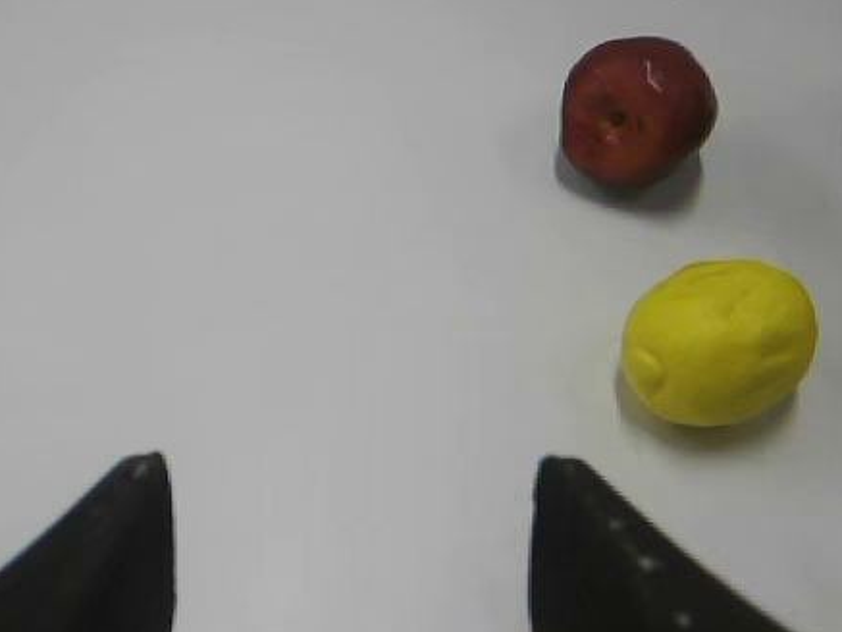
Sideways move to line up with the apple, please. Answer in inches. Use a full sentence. Seen from the wrist camera, the apple is offset from the fingertips by 5.1 inches right.
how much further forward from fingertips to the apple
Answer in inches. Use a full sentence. The apple lies ahead of the gripper tips, along the gripper axis, by 12.2 inches.
